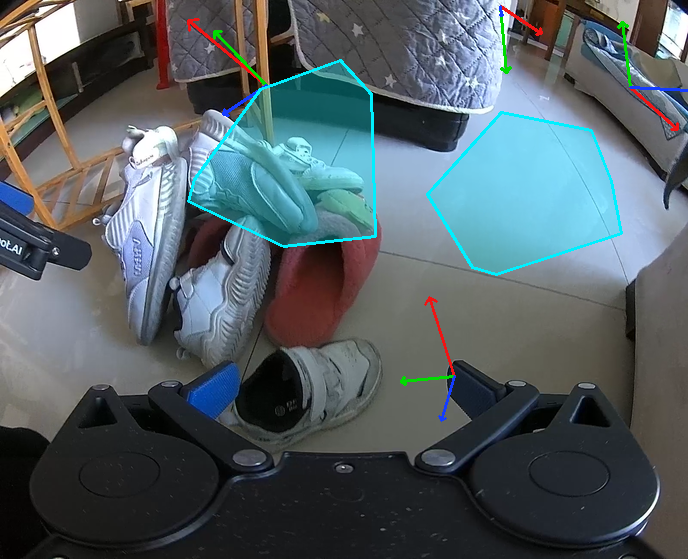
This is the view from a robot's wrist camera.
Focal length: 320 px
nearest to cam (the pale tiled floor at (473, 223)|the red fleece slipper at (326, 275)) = the red fleece slipper
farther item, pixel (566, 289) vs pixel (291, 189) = pixel (566, 289)
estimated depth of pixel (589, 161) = 27 inches
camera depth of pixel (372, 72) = 18 inches
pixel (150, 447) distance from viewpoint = 2 inches
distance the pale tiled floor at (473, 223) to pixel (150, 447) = 19 inches
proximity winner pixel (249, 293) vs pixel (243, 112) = pixel (249, 293)
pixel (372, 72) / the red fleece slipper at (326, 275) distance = 15 inches
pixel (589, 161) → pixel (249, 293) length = 38 inches
